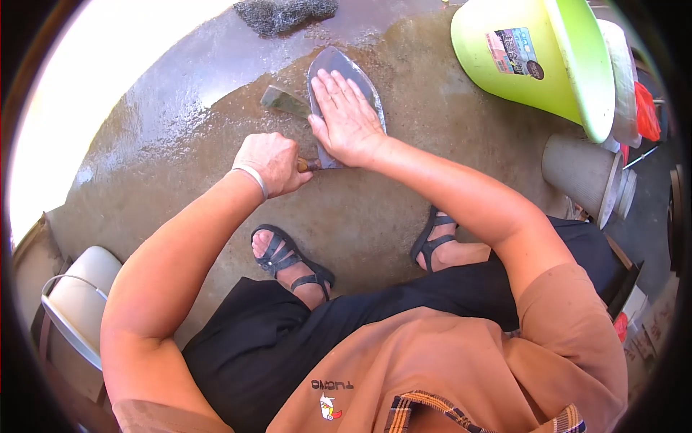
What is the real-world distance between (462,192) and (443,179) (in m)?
0.029

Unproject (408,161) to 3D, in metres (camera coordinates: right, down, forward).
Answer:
(0.076, -0.075, 0.267)

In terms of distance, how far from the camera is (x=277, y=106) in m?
0.289

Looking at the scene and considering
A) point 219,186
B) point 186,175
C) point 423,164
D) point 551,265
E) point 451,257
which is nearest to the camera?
point 551,265

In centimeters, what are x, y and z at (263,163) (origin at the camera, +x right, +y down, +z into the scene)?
(-10.9, -7.2, 26.2)

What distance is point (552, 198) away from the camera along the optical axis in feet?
2.024

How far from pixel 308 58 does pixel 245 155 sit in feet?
0.710

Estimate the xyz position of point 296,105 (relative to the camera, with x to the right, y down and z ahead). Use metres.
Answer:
(-0.080, -0.176, 0.301)

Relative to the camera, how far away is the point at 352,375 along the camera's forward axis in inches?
6.67

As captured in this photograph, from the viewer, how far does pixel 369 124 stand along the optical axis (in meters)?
0.297

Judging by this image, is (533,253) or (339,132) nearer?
(533,253)

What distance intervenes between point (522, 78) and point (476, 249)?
34.2 centimetres

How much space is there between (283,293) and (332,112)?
0.290m

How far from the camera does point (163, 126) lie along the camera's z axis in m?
0.285

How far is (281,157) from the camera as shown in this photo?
0.271m

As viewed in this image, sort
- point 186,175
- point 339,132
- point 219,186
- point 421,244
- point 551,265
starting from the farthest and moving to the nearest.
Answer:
point 421,244, point 186,175, point 339,132, point 219,186, point 551,265

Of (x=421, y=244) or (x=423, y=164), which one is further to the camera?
(x=421, y=244)

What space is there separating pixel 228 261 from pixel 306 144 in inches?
12.71

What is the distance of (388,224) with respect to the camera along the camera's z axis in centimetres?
50.7

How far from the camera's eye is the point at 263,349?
179 mm

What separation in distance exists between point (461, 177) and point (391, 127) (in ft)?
0.701

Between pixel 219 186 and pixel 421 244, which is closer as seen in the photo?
pixel 219 186

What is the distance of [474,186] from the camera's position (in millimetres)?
230
